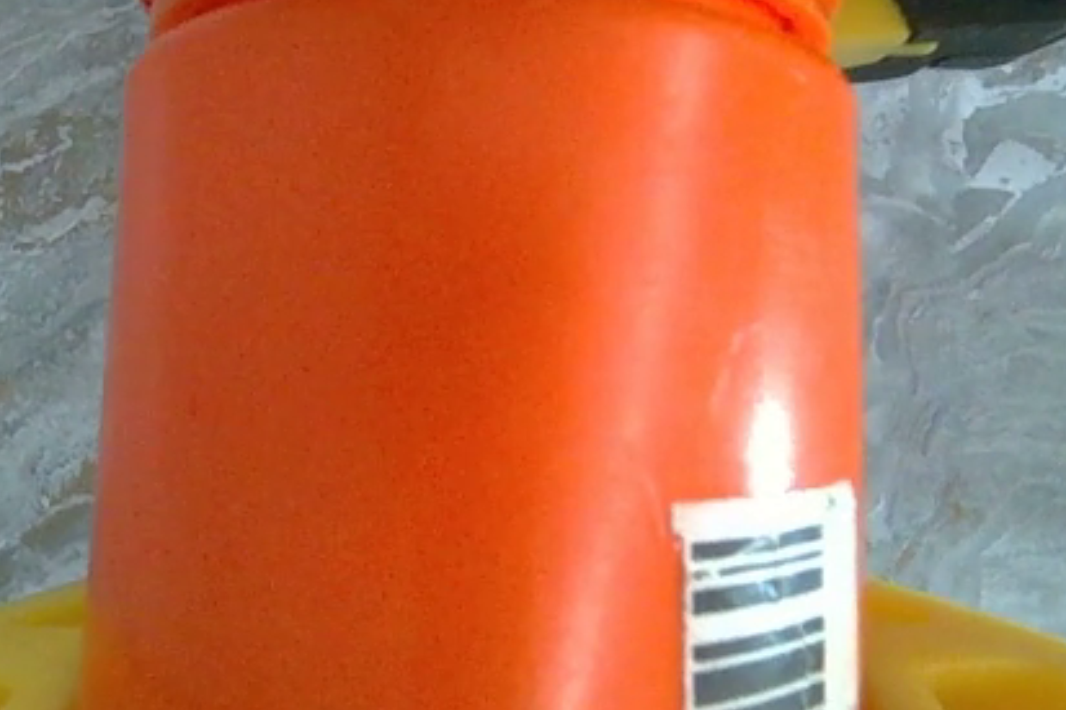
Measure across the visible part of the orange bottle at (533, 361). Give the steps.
Physical size ≈ 4.7 cm
Edge pixels: (109, 361), (858, 361)
Size in the image = 858 − 109 = 749 px
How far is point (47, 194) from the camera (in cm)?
31.4
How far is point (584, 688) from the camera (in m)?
0.052
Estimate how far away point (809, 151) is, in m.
0.061
